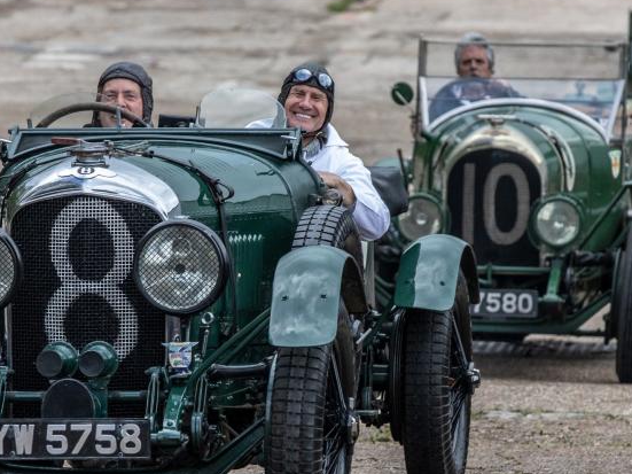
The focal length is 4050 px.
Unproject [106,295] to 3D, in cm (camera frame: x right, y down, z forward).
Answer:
(-68, 19, 1302)

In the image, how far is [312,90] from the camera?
16.3 metres

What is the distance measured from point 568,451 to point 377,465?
890mm

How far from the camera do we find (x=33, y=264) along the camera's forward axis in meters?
13.1

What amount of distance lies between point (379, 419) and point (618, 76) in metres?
10.7

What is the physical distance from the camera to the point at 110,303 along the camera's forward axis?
42.7 ft

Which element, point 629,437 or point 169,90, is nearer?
point 629,437

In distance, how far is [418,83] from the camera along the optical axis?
996 inches

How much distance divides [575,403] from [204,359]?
7316 millimetres

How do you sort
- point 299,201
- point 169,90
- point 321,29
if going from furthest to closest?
1. point 321,29
2. point 169,90
3. point 299,201

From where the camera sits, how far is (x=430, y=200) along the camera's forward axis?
76.1ft

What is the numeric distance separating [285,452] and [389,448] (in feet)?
17.4

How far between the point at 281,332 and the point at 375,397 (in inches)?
168

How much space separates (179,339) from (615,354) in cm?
1109

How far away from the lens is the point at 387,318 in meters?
15.1

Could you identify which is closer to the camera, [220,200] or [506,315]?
[220,200]

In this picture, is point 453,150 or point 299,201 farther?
point 453,150

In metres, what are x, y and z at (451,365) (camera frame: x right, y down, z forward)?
(0.52, 0.49, 15.48)

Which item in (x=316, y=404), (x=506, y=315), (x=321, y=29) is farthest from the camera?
(x=321, y=29)

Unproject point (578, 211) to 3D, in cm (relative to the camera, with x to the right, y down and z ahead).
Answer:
(147, -14, 2261)

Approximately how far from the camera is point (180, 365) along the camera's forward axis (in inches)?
504

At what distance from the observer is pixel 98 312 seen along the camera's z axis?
1303 cm

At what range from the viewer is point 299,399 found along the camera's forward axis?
1218 cm
